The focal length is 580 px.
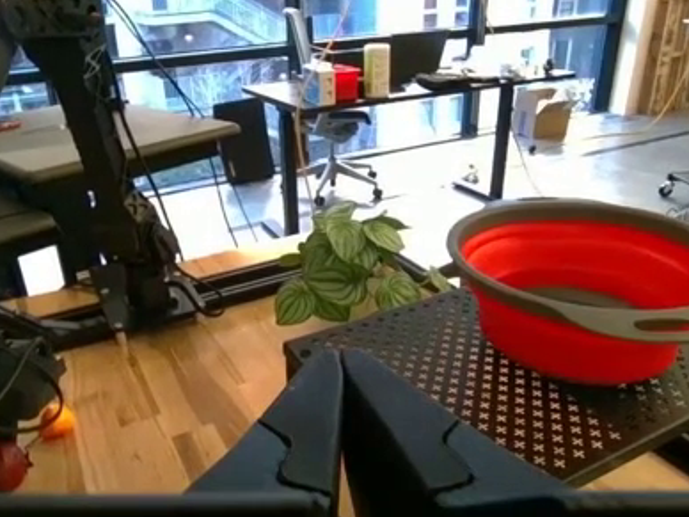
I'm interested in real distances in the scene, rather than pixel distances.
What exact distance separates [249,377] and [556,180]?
143.78 inches

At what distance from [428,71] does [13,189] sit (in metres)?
2.54

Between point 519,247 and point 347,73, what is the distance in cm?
227.9

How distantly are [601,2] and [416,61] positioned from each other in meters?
2.81

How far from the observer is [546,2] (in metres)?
4.73

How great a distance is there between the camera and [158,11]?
348.7 centimetres

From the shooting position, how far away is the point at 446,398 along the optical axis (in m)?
0.41

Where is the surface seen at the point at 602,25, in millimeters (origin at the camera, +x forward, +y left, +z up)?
(5058, -2154, 1952)

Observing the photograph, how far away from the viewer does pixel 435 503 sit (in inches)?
2.27

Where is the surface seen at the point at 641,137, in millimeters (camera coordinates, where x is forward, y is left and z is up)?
(4862, -2378, 969)

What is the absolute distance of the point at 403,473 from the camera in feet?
0.22

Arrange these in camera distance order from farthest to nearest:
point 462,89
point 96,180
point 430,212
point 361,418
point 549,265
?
point 430,212
point 462,89
point 96,180
point 549,265
point 361,418

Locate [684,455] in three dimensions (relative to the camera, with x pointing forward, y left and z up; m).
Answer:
(0.541, -0.305, -0.178)

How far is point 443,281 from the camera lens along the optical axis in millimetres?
735

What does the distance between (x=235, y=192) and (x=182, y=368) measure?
3.22 m

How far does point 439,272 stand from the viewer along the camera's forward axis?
817 millimetres

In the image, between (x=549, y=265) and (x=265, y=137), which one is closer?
(x=549, y=265)

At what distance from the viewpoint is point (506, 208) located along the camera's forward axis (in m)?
0.52

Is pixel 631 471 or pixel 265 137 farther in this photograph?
pixel 265 137

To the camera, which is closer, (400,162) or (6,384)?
(6,384)

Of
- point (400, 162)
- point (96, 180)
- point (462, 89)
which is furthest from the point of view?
point (400, 162)

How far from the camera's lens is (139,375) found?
2.157 feet

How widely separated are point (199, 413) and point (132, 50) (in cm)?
328.9
